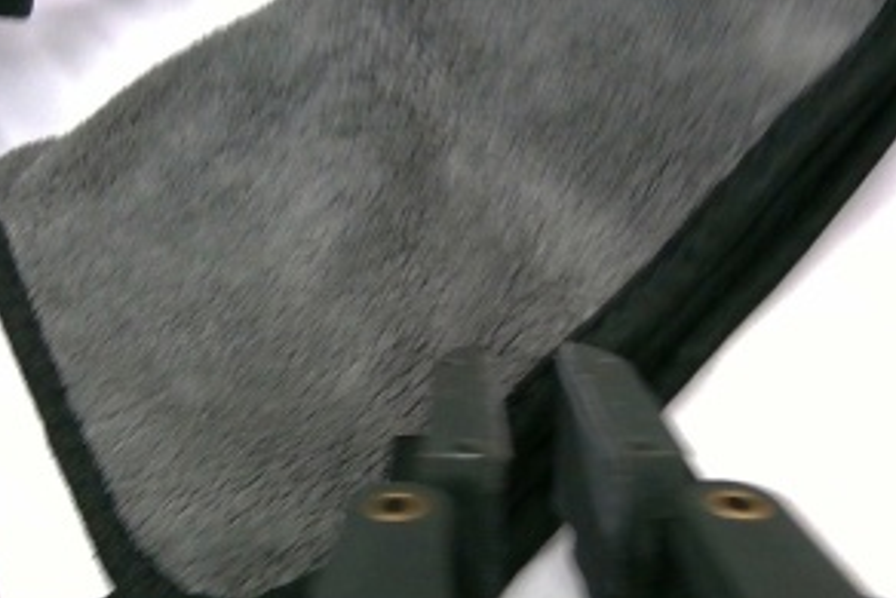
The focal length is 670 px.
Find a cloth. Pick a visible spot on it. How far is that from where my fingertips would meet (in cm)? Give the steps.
Where the fingertips would meet: at (518, 394), depth ≈ 11.2 cm
Cloth: at (428, 170), depth ≈ 12.6 cm
Forward = object depth - fingertip depth = 12.6 - 11.2 = 1.4 cm
Right of the fingertips ≈ -1.6 cm
Down from the fingertips ≈ -4.1 cm
Distance = √(forward² + right² + down²) = √(1.4² + (-1.6)² + (-4.1)²) = 4.6 cm
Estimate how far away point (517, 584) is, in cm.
10.6
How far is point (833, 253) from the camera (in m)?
0.134
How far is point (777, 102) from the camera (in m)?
0.109
